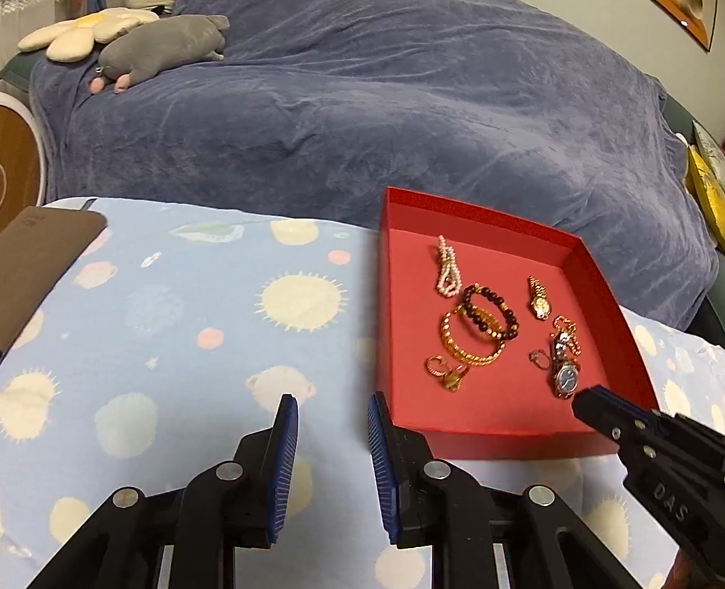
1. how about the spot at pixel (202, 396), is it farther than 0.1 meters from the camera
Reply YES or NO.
YES
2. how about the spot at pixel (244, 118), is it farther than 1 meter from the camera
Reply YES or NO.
NO
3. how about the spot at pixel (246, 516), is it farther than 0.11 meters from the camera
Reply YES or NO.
NO
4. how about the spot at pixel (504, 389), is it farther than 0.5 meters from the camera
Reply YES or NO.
NO
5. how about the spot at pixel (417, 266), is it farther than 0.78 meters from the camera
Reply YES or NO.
NO
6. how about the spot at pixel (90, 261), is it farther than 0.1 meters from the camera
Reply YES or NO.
YES
